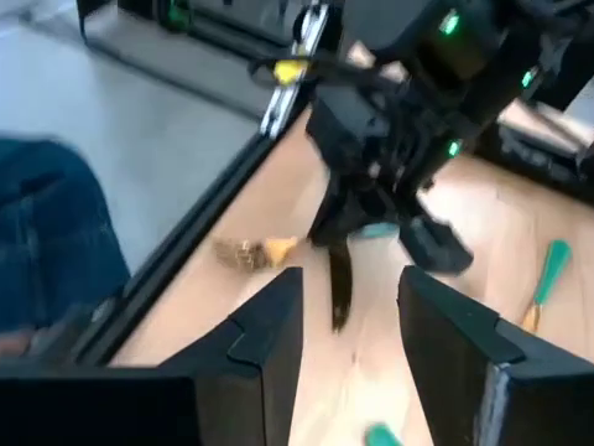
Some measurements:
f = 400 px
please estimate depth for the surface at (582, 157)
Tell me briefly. The depth of the surface at (582, 157) is 0.446 m.
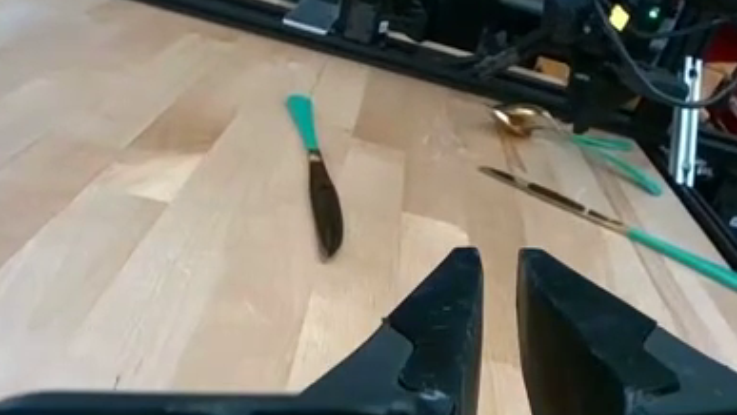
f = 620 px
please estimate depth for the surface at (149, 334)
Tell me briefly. The depth of the surface at (149, 334) is 0.287 m.
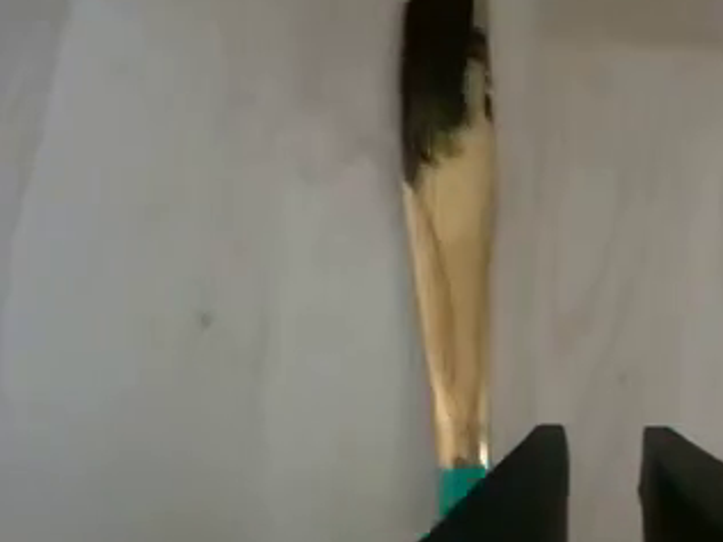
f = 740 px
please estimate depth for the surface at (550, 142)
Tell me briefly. The depth of the surface at (550, 142) is 0.149 m.
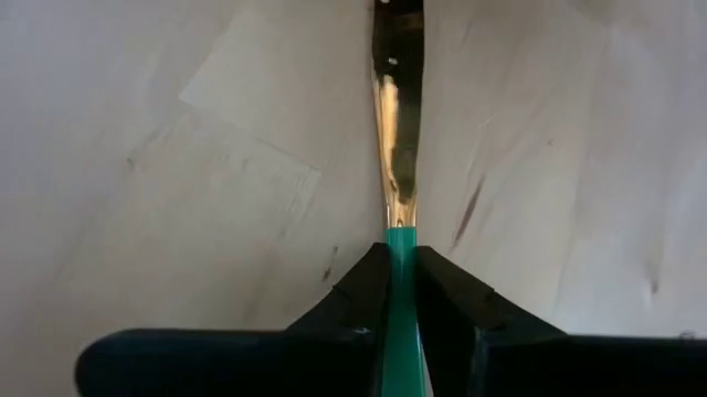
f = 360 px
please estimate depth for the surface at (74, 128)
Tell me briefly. The depth of the surface at (74, 128) is 0.078 m.
